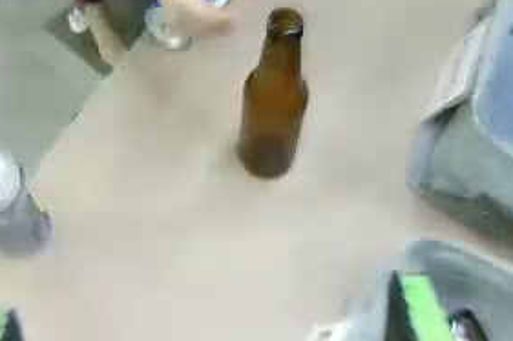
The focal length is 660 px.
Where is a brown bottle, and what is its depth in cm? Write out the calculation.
Position in the image: (272, 110)
Edge pixels: (244, 89), (307, 96)
Apparent size = sqrt((307 - 244)^2 + (96 - 89)^2) = 63 px
Physical size: about 5.0 cm
Depth = focal length * physical size / apparent size = 660 * 5.0 / 63 = 52.4 cm
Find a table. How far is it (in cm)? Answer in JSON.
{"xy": [172, 270], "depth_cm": 55.4}
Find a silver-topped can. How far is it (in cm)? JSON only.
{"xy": [4, 205], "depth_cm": 48.1}
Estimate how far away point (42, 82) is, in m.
1.793
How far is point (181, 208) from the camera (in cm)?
58.6
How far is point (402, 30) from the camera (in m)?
0.689
